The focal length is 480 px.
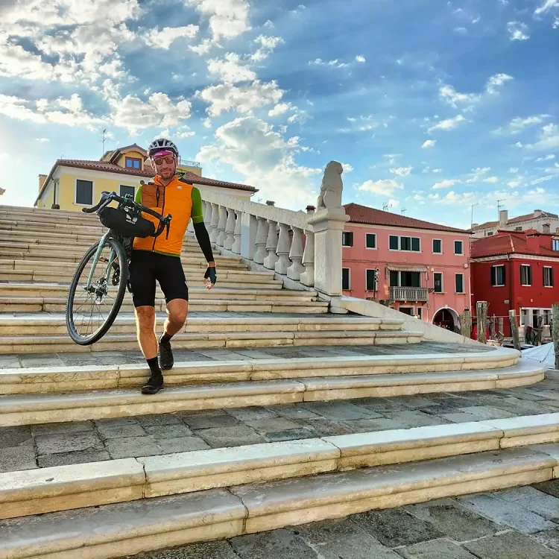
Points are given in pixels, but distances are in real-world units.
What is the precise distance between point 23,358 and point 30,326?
1.98 ft

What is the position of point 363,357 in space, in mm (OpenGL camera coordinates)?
(776, -721, -4453)

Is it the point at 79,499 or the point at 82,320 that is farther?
the point at 82,320

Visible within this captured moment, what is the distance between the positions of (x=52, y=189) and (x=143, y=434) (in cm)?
3657

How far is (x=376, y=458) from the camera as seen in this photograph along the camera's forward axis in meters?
2.65

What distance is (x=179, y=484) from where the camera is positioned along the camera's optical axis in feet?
7.21

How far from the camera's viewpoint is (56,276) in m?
6.76

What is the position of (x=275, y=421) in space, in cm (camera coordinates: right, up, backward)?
(-3, -90, -306)

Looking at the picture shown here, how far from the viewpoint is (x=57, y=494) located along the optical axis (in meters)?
2.00

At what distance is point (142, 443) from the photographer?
2555mm

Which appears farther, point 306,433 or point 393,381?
point 393,381

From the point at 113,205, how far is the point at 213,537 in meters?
2.67

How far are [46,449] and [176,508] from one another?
832 mm

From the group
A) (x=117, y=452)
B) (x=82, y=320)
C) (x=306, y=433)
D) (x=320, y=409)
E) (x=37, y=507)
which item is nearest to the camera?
(x=37, y=507)

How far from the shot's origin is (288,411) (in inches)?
130

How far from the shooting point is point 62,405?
2891 millimetres

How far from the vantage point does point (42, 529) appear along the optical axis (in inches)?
72.6

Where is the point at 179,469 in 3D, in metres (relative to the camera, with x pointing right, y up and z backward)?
(-0.46, -0.87, -2.20)

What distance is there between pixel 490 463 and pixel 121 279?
8.36 ft

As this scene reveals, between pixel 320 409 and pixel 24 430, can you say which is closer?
pixel 24 430

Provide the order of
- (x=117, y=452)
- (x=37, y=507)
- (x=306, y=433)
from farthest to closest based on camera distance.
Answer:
(x=306, y=433), (x=117, y=452), (x=37, y=507)

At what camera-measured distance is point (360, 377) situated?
4.06 m

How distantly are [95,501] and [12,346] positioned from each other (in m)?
2.42
